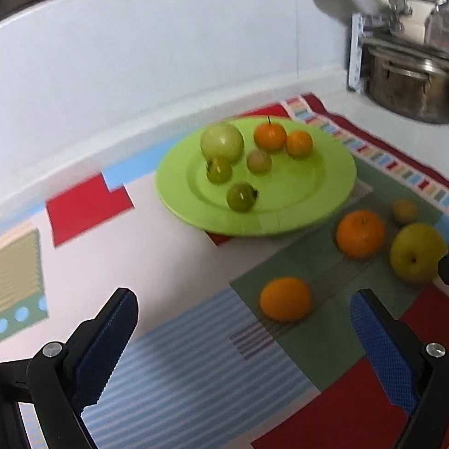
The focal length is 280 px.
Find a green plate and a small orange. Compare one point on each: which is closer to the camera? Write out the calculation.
Green plate: pixel (299, 192), depth ≈ 28.9 cm
Small orange: pixel (361, 230), depth ≈ 21.1 cm
Depths: 21.1 < 28.9
Answer: small orange
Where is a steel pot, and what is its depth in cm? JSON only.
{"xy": [414, 88], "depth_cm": 38.1}
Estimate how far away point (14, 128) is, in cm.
24.8
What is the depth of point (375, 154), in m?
0.341
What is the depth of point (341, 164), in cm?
30.1
